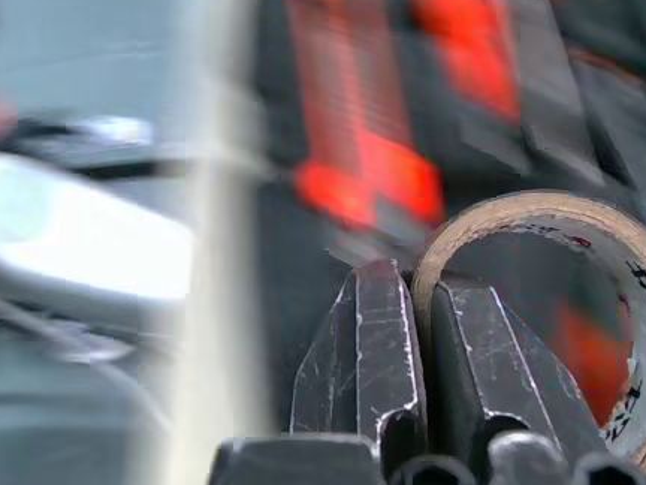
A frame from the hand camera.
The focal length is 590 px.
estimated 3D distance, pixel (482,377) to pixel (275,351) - 3.4 inches
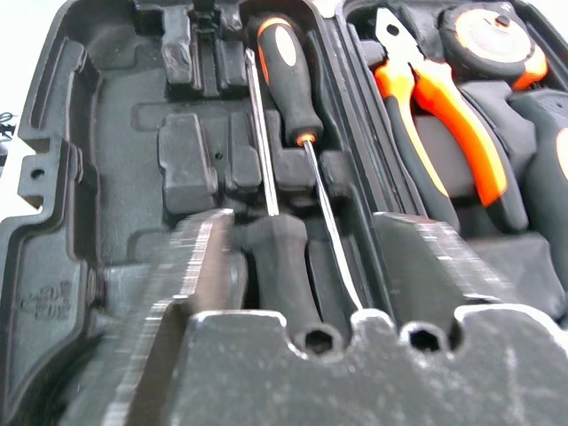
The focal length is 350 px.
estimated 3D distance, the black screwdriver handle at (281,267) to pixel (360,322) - 2.9 inches
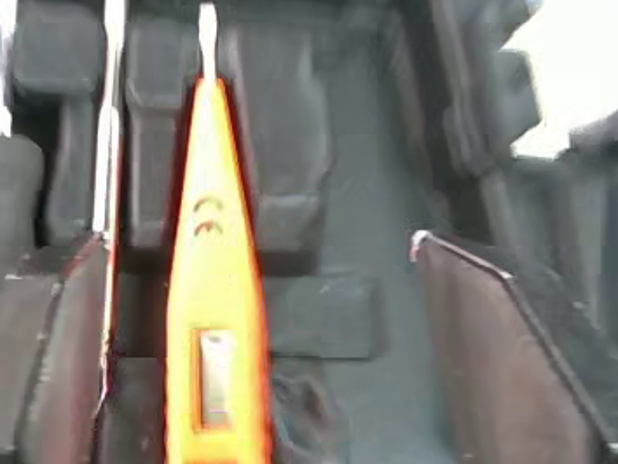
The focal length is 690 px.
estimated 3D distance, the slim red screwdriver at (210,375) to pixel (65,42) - 2.9 inches
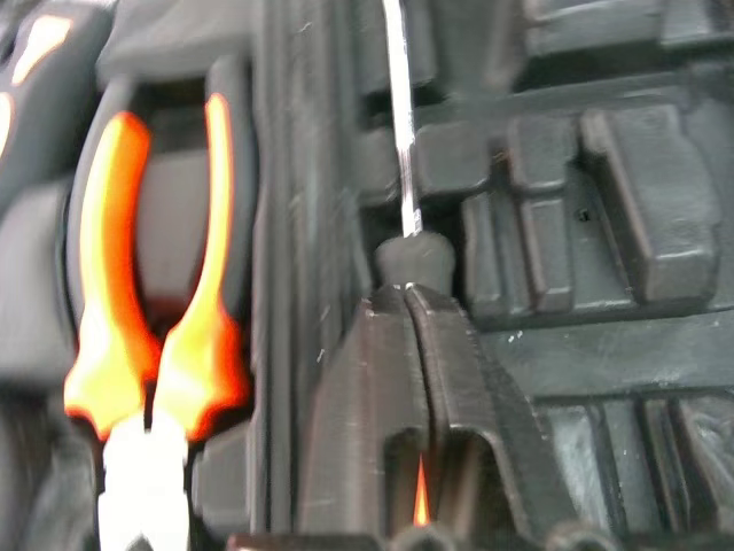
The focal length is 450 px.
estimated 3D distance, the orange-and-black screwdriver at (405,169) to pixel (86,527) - 4.3 inches
